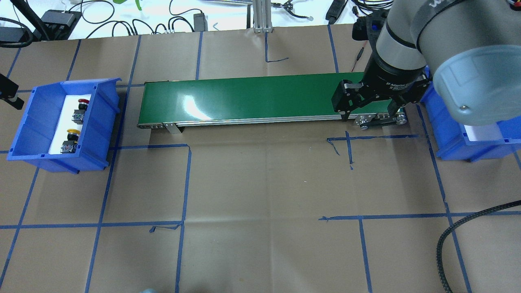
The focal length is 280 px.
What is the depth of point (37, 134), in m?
0.848
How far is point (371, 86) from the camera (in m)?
0.438
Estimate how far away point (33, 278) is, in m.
0.756
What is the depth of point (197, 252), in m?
0.763
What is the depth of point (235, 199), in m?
0.817
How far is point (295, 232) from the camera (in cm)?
77.1
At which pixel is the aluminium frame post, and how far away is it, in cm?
(262, 14), 99.5 cm
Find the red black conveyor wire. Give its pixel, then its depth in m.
(358, 57), 0.996 m
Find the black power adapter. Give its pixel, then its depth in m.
(200, 23), 1.208 m
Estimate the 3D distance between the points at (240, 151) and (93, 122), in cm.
43.4
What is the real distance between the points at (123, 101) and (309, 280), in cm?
81.7
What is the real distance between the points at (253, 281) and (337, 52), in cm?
79.1
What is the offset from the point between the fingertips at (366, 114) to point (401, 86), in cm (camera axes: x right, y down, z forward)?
-0.4, -2.4, -14.3
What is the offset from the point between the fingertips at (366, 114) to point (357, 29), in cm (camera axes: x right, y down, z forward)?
-5.4, -12.2, -10.4
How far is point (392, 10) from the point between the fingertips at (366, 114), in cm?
24.0
